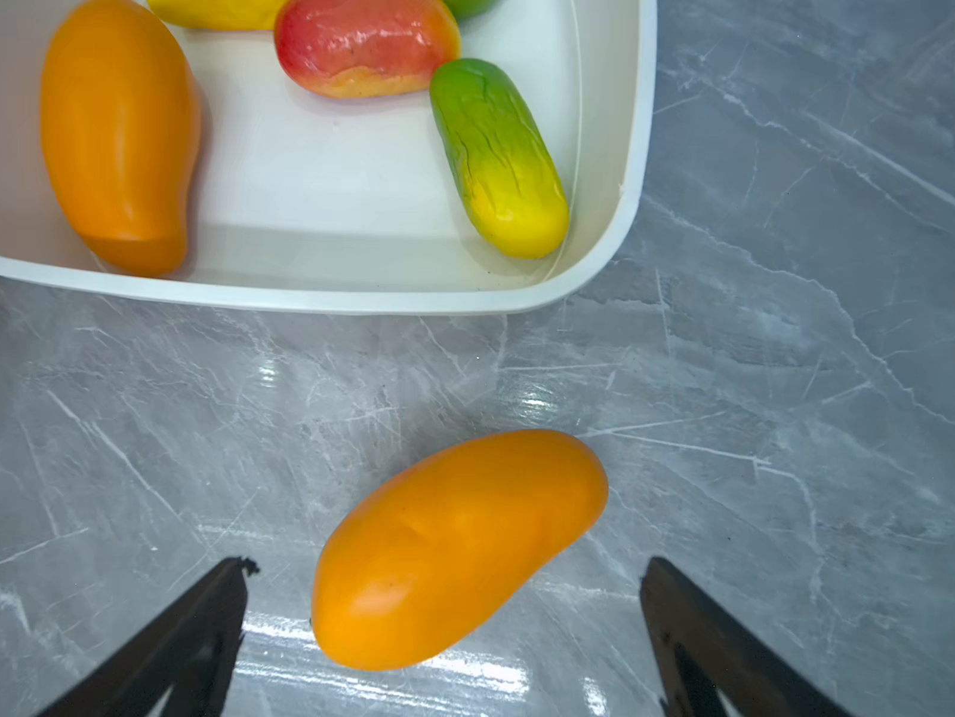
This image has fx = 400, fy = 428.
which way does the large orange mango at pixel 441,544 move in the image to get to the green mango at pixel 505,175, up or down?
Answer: up
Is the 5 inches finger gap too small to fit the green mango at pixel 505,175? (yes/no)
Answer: no
